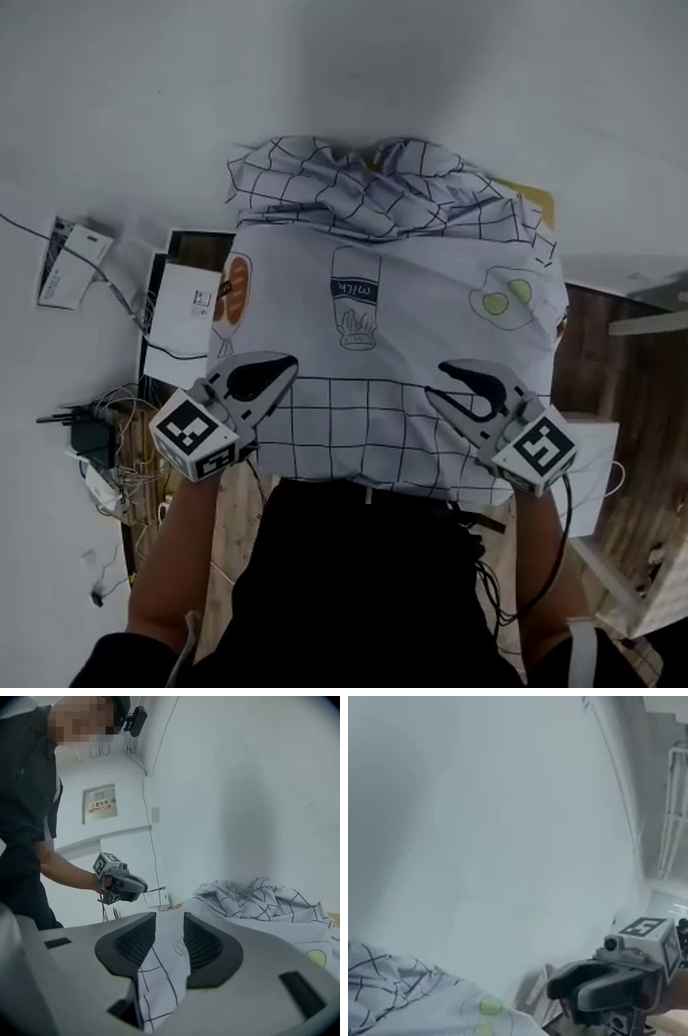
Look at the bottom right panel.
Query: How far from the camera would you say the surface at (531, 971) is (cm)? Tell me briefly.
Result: Measured from the camera, the surface at (531, 971) is 116.5 centimetres away.
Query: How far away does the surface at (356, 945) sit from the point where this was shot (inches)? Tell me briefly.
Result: From where the picture was taken, the surface at (356, 945) is about 13.9 inches away.
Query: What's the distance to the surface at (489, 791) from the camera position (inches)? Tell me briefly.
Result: Looking through the camera, the surface at (489, 791) is about 26.8 inches away.
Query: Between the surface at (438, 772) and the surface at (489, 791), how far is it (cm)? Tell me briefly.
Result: The estimated distance from the surface at (438, 772) to the surface at (489, 791) is 18.5 centimetres.
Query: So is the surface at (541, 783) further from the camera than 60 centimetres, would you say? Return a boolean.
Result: true
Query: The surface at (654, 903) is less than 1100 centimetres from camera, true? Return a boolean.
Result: true
